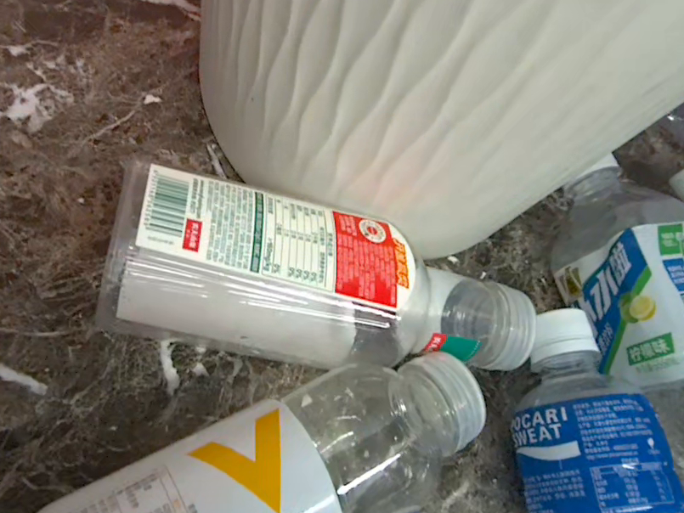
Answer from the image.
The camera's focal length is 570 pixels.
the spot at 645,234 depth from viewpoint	30.2 centimeters
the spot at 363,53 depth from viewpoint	19.3 centimeters
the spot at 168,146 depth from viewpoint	30.6 centimeters
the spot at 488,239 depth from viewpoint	35.3 centimeters
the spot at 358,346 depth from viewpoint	24.9 centimeters
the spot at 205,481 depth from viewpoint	18.9 centimeters
